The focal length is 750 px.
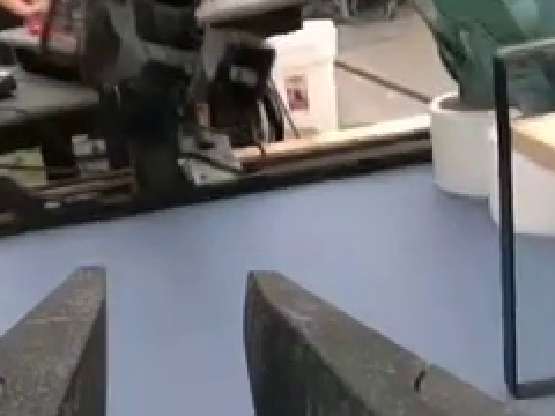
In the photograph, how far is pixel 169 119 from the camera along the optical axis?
768mm

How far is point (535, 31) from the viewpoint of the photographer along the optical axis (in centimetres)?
60.6

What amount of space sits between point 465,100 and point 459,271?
0.196 meters

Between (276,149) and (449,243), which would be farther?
(276,149)

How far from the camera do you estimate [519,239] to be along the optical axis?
0.629m

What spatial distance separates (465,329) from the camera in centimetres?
50.2

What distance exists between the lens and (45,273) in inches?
25.94

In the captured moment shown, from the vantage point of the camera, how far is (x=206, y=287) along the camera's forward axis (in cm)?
59.5

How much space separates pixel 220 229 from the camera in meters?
0.725

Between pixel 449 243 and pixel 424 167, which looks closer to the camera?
pixel 449 243

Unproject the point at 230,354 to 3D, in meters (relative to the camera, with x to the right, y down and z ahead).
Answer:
(-0.032, 0.094, 0.486)

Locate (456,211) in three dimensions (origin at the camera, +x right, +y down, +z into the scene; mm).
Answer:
(150, 2, 704)

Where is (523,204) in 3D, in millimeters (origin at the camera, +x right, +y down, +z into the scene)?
(178, -4, 614)

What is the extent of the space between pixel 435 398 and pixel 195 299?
20.08 inches

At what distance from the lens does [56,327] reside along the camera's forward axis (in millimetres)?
81

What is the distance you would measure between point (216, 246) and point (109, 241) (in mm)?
116

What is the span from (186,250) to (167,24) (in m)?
0.205

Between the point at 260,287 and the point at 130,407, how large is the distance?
0.357 meters

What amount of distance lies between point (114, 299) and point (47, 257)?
0.147m

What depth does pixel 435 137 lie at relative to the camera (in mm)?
736
